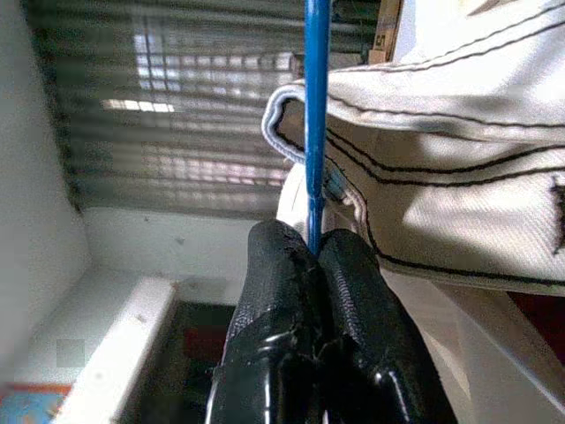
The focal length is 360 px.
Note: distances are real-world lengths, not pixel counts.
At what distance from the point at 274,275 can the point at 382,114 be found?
0.194 ft

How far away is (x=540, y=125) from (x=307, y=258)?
0.068 m

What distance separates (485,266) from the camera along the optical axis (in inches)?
3.48

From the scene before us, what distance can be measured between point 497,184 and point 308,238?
5.0 cm

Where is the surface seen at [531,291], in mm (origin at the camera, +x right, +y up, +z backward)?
(60, -20, -85)

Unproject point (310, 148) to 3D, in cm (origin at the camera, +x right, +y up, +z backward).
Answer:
(0.6, 1.2, -7.1)

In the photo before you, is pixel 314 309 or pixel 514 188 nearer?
pixel 314 309

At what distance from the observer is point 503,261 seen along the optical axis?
8.6cm

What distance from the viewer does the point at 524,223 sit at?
3.26 inches

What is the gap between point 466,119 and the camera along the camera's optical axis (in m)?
0.096

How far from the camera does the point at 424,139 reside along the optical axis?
4.10 inches

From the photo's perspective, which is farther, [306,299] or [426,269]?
[426,269]

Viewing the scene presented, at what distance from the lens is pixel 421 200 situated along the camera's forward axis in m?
0.102

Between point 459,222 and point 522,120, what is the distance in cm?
3.0

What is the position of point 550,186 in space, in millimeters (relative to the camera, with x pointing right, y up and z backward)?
(62, 5, -81)

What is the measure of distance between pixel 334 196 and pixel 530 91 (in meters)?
0.060

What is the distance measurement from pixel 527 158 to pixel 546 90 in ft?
0.072

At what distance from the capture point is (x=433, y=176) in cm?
10.2

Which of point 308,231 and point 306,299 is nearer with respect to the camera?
point 306,299

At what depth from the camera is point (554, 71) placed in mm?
95

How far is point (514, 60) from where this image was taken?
0.105 meters
